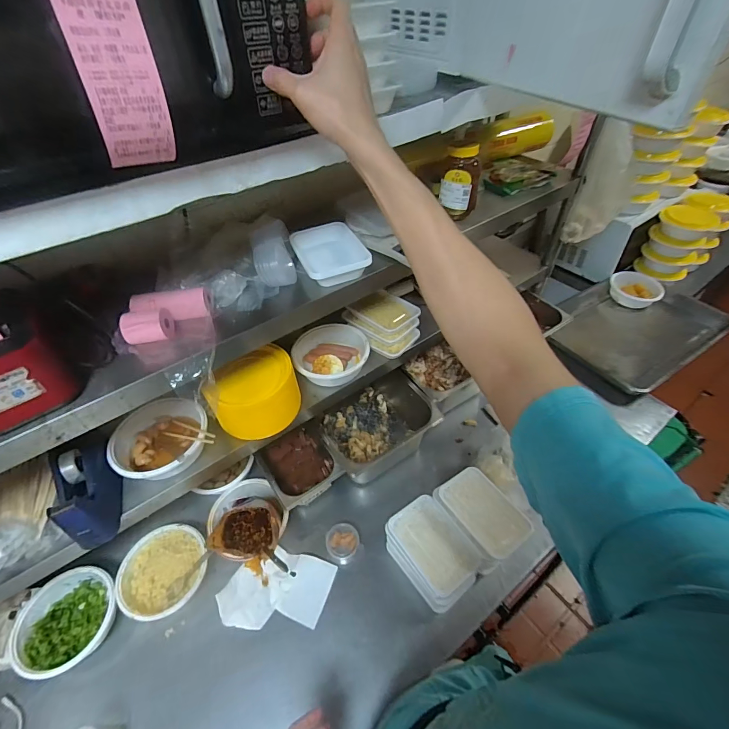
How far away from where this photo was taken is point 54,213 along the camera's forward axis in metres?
0.367

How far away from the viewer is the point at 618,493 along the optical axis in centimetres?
23.5

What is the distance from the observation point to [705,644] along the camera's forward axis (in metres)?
0.165

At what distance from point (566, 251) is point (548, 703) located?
1625 mm

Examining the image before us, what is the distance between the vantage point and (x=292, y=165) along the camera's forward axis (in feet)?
1.562

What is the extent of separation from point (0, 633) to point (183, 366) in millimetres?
648

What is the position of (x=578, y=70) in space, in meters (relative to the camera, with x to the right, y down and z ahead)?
(0.264, -0.363, 0.458)

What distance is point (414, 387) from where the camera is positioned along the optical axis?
0.935 m

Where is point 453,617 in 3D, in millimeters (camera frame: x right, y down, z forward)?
(172, 489, 718)

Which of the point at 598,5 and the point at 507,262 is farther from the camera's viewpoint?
the point at 507,262

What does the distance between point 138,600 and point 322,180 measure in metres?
0.958

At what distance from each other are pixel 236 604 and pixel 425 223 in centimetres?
79.5

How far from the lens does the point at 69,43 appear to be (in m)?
0.273

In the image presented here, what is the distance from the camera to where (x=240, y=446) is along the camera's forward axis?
2.459ft

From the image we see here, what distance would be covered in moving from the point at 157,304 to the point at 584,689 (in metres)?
0.642

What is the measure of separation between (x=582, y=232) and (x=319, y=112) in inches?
38.55

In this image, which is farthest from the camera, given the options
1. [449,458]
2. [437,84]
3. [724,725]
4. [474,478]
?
[449,458]

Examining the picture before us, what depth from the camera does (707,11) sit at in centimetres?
31.9

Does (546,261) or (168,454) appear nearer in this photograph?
(168,454)

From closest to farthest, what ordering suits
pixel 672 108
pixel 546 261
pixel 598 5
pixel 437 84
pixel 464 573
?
pixel 672 108
pixel 598 5
pixel 437 84
pixel 464 573
pixel 546 261

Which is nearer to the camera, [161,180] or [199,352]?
[161,180]

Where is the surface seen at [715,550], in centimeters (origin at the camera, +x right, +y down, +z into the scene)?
(18.3, 9.7, 19.4)

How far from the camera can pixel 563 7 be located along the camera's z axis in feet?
1.487
